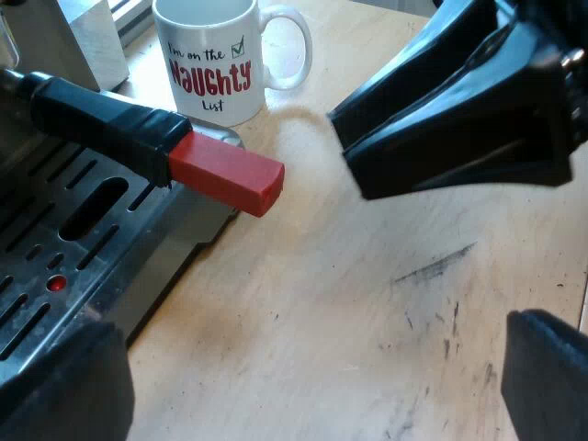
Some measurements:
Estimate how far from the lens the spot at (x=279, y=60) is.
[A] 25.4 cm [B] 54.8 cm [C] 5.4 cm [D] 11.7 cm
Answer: B
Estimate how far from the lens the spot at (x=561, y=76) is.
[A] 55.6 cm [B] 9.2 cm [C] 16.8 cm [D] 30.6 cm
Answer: C
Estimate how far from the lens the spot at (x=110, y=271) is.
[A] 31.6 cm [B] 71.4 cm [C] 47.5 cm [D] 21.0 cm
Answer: A
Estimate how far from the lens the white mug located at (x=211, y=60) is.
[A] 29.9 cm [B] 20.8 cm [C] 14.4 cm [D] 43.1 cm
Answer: D
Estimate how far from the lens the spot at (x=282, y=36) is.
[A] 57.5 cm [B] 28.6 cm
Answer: A
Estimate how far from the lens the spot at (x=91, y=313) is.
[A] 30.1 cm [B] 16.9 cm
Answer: A
